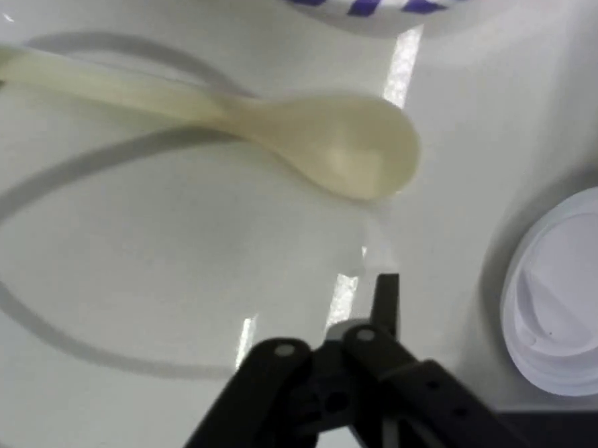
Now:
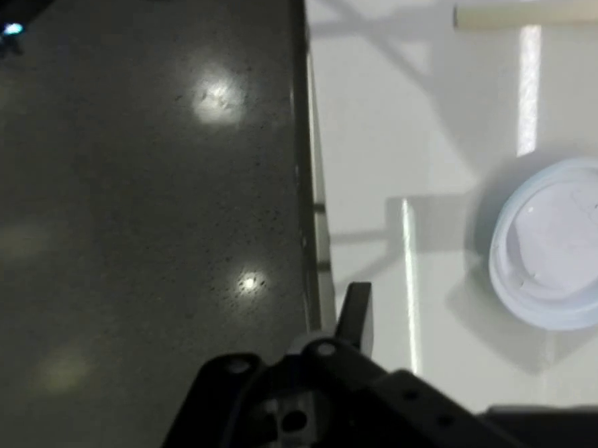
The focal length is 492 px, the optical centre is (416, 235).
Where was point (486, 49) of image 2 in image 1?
out of view
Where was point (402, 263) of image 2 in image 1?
out of view
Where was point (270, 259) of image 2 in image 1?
hidden
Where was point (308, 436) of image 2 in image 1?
on the gripper
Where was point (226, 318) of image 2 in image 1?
out of view
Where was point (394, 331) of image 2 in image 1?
out of view
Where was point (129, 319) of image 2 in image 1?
out of view
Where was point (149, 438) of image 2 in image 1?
out of view
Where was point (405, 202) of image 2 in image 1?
out of view
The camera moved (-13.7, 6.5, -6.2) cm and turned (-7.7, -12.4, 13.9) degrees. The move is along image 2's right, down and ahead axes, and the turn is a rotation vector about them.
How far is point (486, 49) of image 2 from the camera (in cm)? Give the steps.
In image 1: out of view, so can't triangulate
Depth by eye ≈ 22.7 cm
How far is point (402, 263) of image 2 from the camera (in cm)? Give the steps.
In image 1: out of view, so can't triangulate
Depth by eye ≈ 25.5 cm
